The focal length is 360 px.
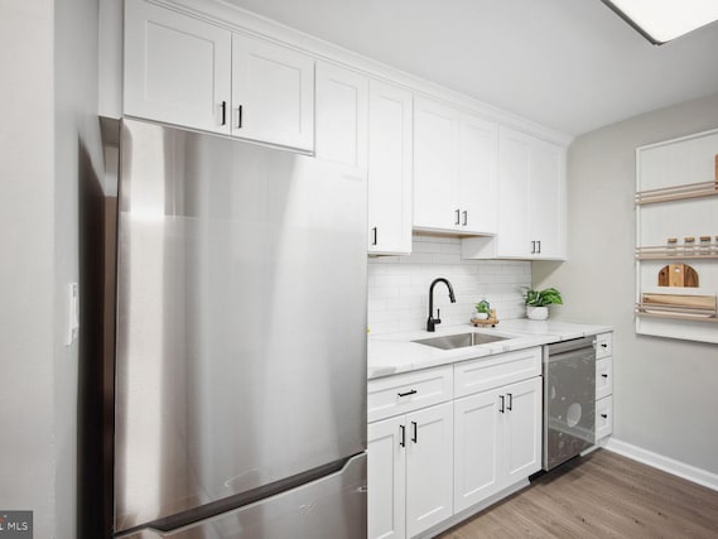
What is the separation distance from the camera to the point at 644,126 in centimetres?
267

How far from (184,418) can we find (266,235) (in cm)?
55

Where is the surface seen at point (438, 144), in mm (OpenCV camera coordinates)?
(494, -781, 2245)

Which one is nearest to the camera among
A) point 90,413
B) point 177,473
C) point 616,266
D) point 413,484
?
point 177,473

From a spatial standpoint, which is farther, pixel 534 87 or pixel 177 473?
pixel 534 87

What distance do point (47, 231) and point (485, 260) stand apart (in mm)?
2846

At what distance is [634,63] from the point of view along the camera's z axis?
2.02 meters

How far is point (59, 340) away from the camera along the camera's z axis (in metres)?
0.62

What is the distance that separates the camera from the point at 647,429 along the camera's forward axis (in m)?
2.61

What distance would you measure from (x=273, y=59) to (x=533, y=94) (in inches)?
66.1

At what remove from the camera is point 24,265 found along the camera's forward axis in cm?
54

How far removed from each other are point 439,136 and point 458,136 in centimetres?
18

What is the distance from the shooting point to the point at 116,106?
1.33 m

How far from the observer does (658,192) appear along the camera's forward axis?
256 centimetres

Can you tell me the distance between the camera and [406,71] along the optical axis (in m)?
2.07

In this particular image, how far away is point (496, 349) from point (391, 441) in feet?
2.65

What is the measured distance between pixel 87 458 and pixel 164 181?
84cm

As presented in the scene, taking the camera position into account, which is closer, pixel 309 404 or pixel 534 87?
pixel 309 404

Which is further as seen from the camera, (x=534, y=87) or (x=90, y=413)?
(x=534, y=87)

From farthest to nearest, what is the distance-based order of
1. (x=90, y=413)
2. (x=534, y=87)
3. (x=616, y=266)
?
1. (x=616, y=266)
2. (x=534, y=87)
3. (x=90, y=413)

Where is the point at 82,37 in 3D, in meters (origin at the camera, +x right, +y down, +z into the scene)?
(-0.72, -0.60, 0.91)

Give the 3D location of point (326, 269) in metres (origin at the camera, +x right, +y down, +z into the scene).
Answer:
(-0.11, 0.00, 1.20)

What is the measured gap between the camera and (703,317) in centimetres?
233
